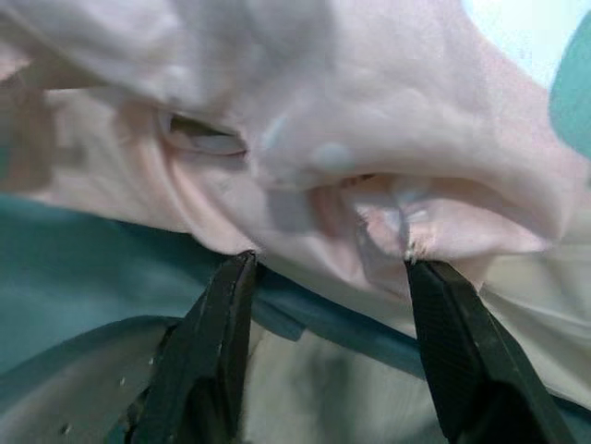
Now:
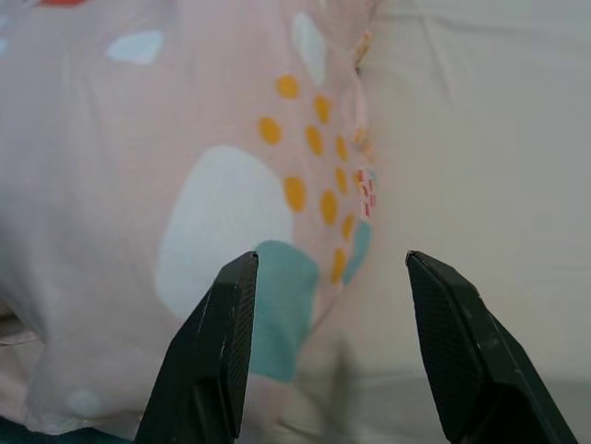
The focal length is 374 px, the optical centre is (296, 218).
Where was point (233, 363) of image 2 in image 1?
on the gripper
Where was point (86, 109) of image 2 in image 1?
out of view
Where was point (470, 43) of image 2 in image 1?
out of view
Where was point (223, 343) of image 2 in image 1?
on the gripper
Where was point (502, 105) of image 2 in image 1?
out of view
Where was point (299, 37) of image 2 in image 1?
out of view
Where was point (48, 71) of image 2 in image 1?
out of view
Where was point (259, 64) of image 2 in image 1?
out of view
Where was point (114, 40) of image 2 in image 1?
out of view
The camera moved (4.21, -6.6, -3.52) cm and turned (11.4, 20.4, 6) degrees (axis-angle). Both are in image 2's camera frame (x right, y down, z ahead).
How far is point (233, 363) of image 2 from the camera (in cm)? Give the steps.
In image 1: it moves with the camera, so can't triangulate
Estimated depth ≈ 7.6 cm
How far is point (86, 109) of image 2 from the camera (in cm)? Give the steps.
In image 1: out of view, so can't triangulate
Estimated depth ≈ 15.4 cm
